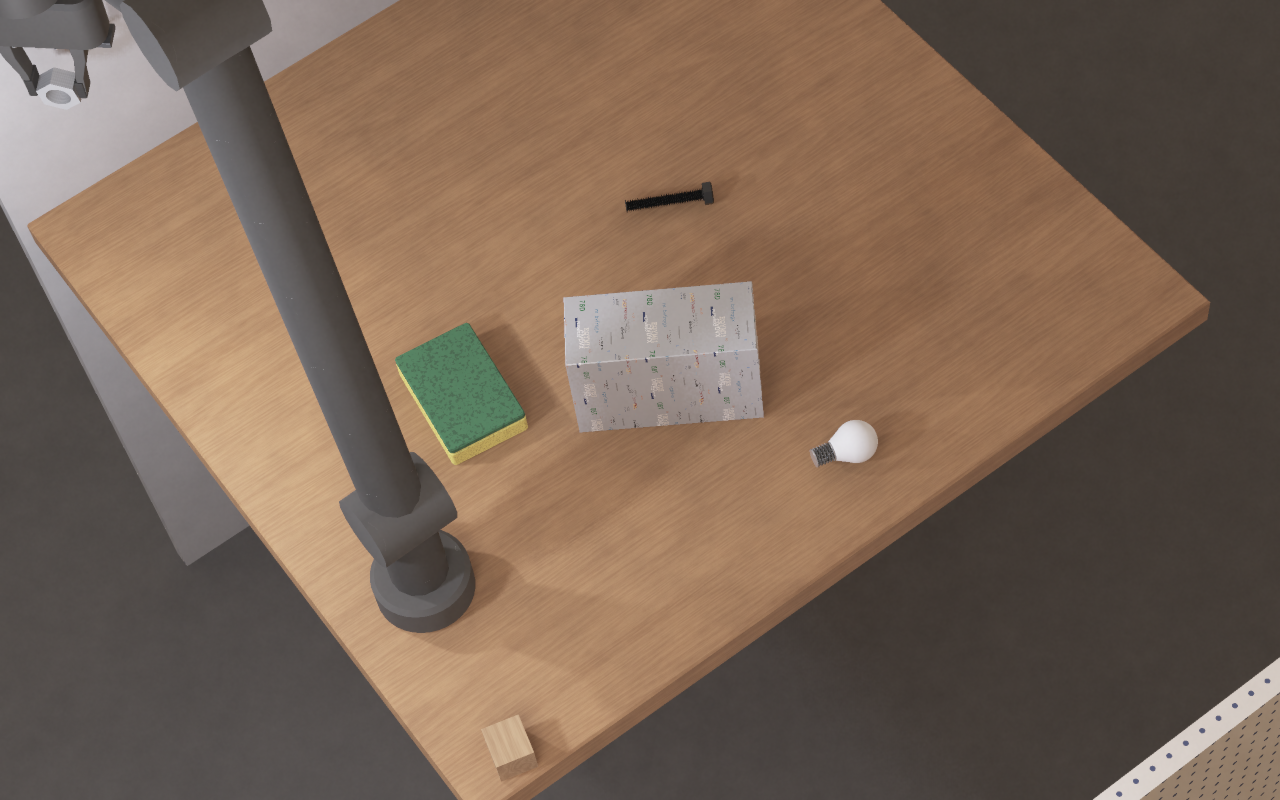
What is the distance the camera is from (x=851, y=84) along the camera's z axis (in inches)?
89.99

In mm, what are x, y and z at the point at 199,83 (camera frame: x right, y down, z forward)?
(-267, -192, 1538)

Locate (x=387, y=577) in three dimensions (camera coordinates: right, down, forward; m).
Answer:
(-0.201, 0.141, 2.018)

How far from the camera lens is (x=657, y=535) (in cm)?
205.6

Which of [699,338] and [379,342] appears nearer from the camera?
[699,338]

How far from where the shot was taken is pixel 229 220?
226.8 centimetres

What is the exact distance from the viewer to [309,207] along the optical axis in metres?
1.660

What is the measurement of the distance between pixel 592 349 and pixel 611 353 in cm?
1.6

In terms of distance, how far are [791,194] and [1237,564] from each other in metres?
0.778

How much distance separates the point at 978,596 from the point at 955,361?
2.119 feet

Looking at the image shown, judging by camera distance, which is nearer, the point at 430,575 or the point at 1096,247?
the point at 430,575

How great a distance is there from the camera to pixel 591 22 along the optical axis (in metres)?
2.353

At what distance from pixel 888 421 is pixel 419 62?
1.913ft

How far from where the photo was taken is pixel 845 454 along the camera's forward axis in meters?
2.053

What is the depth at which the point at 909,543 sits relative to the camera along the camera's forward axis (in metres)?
2.751

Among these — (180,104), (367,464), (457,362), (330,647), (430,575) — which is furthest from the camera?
(330,647)

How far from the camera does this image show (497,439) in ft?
6.918
